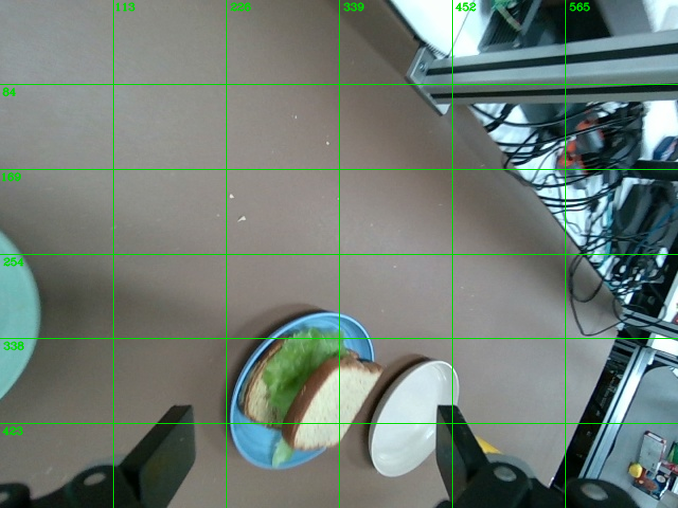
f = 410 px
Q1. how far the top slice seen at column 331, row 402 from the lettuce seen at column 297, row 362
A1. About 6.0 cm.

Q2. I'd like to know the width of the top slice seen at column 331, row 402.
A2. Around 11.9 cm across.

